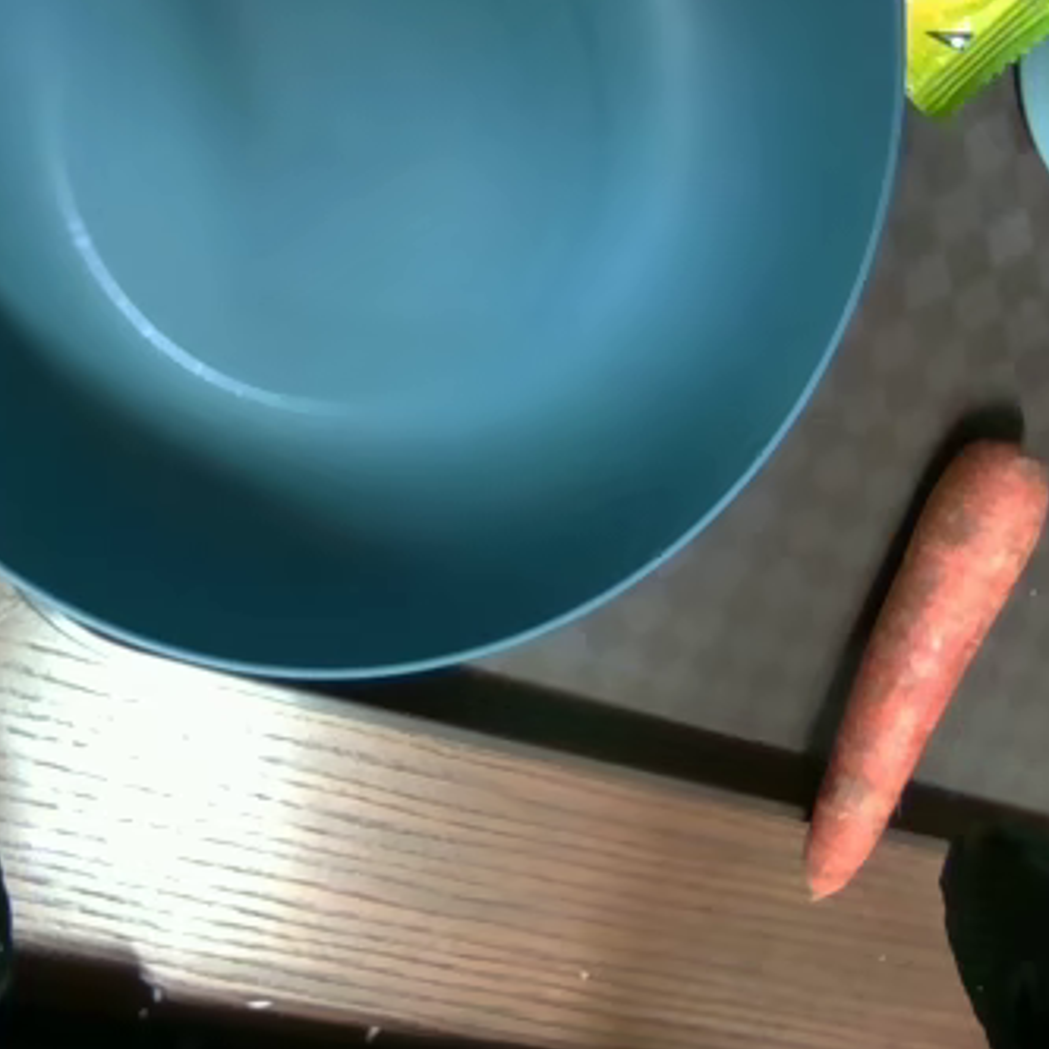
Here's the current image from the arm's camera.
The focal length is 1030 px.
Q1. If someone blew on the carrot from the side facing away from the middle of the photo, which way would it drift in the image, left or right? Format: JSON
A1. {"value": "left"}

Q2. Is a small rightward camera yaw a good way to centre the carrot? Format: JSON
A2. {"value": "yes"}

